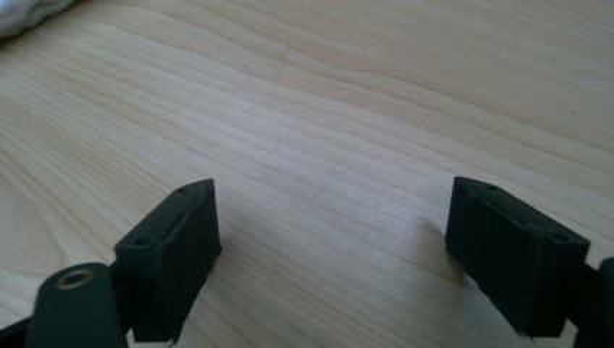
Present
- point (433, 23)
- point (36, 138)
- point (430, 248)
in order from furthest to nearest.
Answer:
point (433, 23), point (36, 138), point (430, 248)

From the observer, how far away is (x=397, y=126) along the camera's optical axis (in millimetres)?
125

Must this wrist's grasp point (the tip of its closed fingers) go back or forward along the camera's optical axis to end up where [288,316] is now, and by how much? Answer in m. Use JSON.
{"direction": "back", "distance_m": 0.021}

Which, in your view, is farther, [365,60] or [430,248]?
[365,60]

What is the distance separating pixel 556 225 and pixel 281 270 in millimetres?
70

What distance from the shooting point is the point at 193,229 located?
71 mm

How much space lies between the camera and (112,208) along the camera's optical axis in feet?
0.354

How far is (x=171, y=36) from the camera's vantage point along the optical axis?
15.3 centimetres

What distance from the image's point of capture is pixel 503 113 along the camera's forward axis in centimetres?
12.8

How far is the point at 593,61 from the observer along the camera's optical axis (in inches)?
5.63

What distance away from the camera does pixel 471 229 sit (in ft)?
0.255

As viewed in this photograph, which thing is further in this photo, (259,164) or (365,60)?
(365,60)

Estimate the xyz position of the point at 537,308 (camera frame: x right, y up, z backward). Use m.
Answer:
(0.045, -0.026, -0.061)

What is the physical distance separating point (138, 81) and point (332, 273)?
116 millimetres

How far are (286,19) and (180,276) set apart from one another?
0.138 meters

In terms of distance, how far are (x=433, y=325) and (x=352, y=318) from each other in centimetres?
2.3

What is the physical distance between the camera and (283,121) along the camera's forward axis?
0.415 ft

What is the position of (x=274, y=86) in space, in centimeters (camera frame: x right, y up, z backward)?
(-1.4, 3.8, -13.6)

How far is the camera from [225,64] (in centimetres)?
14.3

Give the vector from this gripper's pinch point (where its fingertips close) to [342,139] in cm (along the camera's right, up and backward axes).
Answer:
(0.5, 2.0, -0.9)

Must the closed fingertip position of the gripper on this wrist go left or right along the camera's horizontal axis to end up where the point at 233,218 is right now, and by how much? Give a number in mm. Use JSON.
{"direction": "left", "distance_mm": 33}

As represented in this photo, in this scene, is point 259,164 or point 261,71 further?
point 261,71

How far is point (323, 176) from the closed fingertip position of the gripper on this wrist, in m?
0.006

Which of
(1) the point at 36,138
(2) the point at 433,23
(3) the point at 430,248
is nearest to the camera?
(3) the point at 430,248

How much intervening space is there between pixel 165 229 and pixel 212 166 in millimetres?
56

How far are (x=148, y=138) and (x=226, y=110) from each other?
0.032 meters

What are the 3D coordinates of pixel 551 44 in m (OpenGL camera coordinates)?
(0.117, 0.062, -0.149)
